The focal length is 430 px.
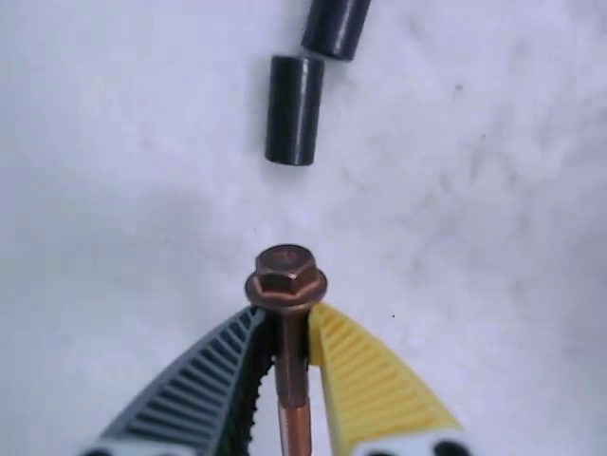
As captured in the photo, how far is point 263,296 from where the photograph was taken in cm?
11.1

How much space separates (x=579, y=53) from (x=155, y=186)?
0.520ft

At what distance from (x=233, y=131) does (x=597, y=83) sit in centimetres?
12.8

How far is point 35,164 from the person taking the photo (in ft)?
0.54

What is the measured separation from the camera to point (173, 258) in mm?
176

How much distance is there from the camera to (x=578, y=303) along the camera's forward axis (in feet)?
0.57

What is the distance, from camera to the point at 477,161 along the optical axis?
0.518 ft

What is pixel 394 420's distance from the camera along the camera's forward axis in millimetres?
84

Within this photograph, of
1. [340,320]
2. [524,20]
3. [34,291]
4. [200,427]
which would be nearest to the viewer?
[200,427]

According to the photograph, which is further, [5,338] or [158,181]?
[5,338]

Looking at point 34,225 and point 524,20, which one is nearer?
point 524,20

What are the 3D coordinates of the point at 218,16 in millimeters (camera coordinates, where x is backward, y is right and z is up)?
(-145, -29, 71)

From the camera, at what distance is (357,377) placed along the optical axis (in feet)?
0.31

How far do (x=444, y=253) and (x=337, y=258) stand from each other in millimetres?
42

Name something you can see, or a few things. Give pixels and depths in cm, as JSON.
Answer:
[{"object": "bolt", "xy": [286, 286], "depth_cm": 10.8}]

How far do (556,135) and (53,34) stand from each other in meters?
0.18

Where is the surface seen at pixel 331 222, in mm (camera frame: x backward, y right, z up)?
(-168, 11, 3)

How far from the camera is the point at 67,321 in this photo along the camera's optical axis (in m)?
0.19
